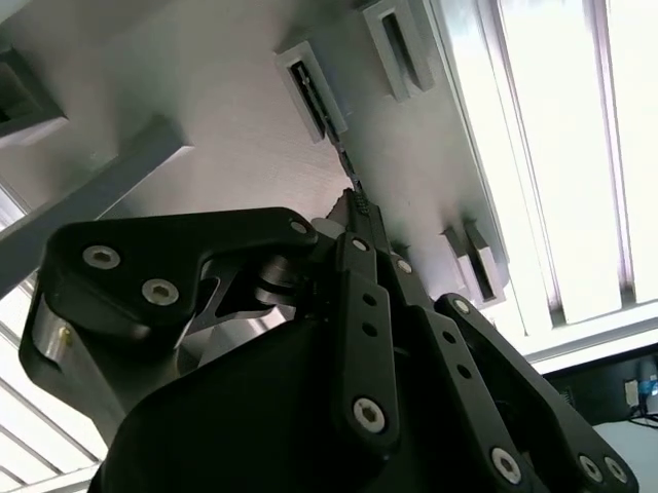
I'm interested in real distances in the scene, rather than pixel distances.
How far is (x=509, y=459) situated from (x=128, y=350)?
7.0cm

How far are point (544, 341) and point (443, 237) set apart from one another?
108 millimetres

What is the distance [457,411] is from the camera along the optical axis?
0.245 feet

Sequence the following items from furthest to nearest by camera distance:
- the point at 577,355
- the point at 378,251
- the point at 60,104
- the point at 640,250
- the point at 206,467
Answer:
1. the point at 577,355
2. the point at 640,250
3. the point at 60,104
4. the point at 378,251
5. the point at 206,467

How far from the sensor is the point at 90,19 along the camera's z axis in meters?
0.16

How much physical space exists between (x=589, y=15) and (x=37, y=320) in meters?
0.21

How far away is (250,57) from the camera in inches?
6.59

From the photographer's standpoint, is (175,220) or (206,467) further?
(175,220)

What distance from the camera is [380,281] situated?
125 mm

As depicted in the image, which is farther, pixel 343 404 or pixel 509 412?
pixel 509 412

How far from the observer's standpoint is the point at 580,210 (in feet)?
0.67

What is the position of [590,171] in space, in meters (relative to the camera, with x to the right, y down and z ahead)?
(0.127, -0.035, 0.195)

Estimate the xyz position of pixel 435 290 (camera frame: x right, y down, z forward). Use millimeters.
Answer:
(59, 26, 224)

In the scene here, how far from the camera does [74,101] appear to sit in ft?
0.58

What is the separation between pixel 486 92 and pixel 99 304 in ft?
0.56

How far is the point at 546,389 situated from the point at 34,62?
0.726ft

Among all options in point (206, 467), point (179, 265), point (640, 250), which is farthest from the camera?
point (640, 250)

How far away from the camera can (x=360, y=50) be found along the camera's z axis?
16.5cm

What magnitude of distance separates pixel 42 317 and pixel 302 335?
51mm

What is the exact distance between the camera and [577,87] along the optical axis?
0.577 ft

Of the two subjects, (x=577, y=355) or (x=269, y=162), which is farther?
(x=577, y=355)

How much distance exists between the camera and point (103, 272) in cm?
7.3

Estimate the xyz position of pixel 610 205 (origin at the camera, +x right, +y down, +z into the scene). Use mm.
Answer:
(143, -19, 204)
